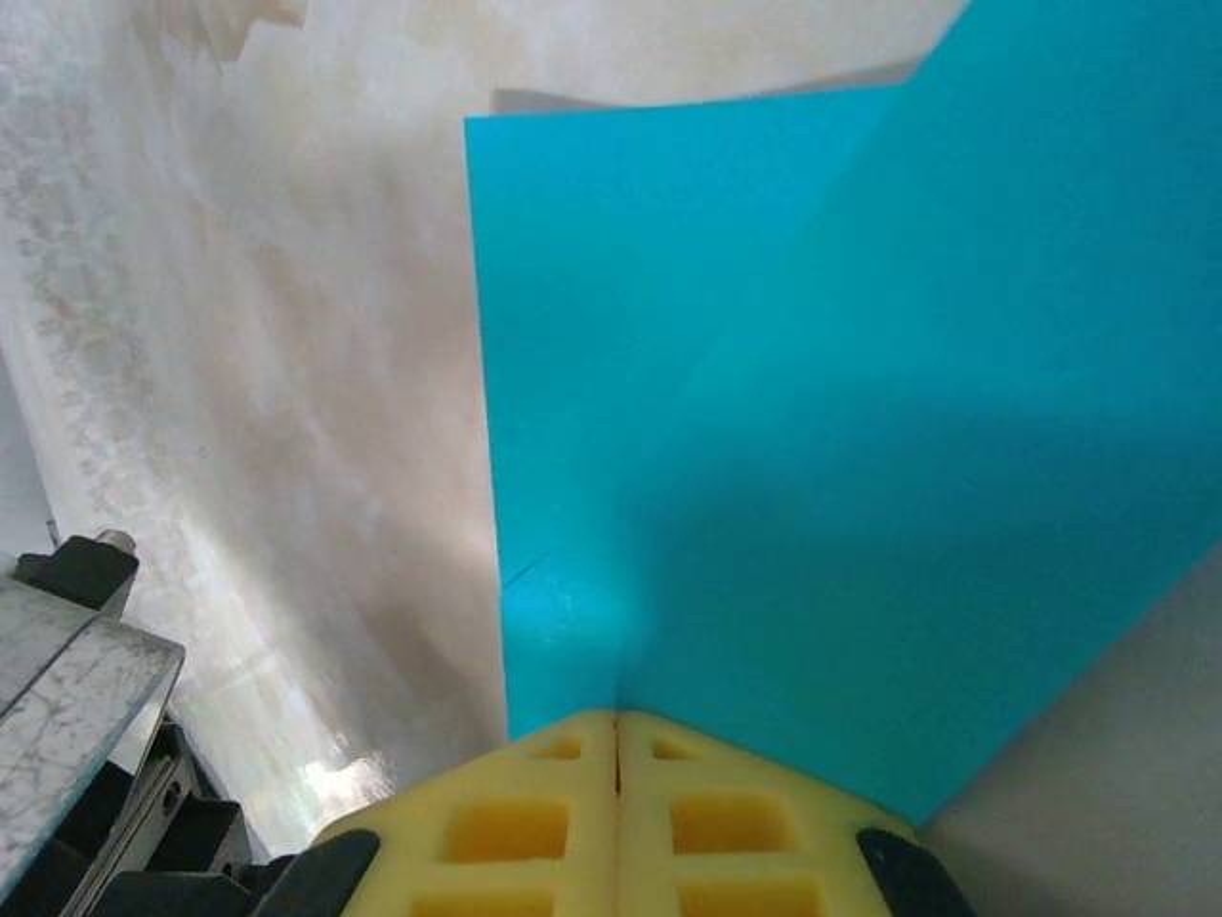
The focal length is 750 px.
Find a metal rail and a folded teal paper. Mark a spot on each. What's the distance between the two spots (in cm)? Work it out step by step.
Metal rail: pixel (77, 688), depth ≈ 7.1 cm
Folded teal paper: pixel (860, 478), depth ≈ 6.2 cm
Difference in the image plane ≈ 7.5 cm
Depth difference = 7.1 - 6.2 = 0.9 cm
Distance = sqrt(difference in the image plane^2 + depth difference^2) = sqrt(7.5^2 + 0.9^2) = 7.6 cm
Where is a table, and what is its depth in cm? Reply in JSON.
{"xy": [268, 383], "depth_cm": 15.2}
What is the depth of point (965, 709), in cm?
6.2
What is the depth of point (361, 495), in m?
0.133
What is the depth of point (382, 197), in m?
0.101
